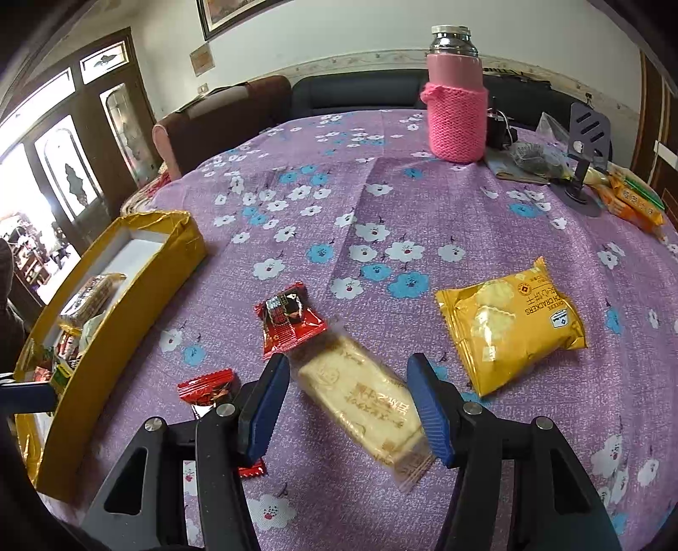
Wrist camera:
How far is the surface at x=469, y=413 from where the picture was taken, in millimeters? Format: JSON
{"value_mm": 71}
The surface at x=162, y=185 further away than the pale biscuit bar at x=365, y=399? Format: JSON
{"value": true}
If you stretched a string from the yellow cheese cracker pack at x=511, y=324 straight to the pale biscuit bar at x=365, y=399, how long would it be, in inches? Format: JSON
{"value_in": 3.1}
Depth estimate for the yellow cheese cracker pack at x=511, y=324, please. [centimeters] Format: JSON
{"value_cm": 10.6}
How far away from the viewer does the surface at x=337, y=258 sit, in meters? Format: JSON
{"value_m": 0.184}
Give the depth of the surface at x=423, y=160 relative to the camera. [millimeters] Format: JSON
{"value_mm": 283}
